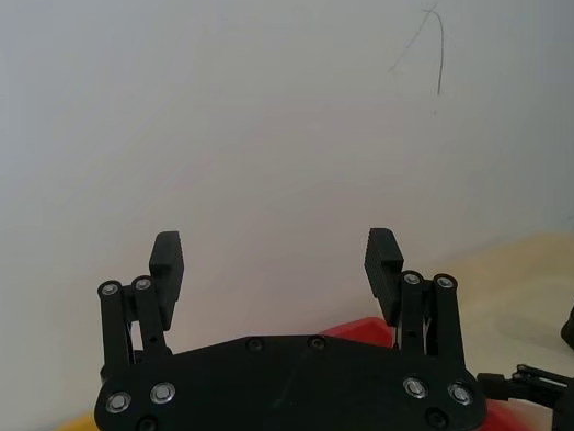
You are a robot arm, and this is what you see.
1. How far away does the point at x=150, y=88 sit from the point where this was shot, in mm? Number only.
419
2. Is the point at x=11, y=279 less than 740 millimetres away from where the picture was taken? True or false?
true
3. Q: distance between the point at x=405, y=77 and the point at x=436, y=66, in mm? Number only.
48
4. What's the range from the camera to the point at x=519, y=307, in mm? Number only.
652
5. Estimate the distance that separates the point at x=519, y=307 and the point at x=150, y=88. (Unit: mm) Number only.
592
